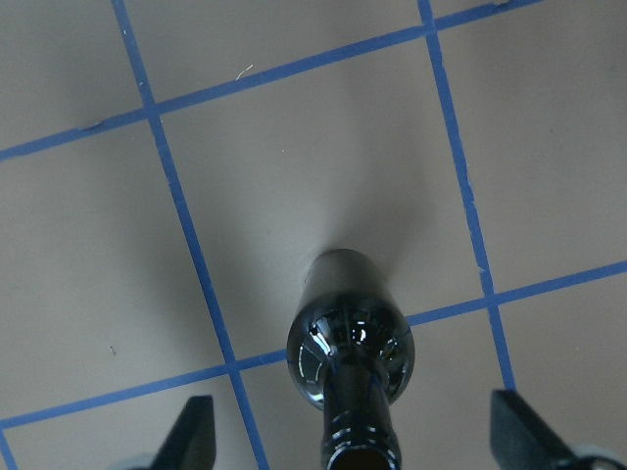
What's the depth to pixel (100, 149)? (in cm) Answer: 39.0 cm
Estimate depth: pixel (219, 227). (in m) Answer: 0.398 m
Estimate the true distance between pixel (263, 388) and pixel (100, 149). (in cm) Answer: 25.7 cm
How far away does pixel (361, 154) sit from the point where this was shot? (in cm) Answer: 38.5 cm
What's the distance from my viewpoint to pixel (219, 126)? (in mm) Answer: 385 mm
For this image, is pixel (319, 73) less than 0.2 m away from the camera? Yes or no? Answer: no
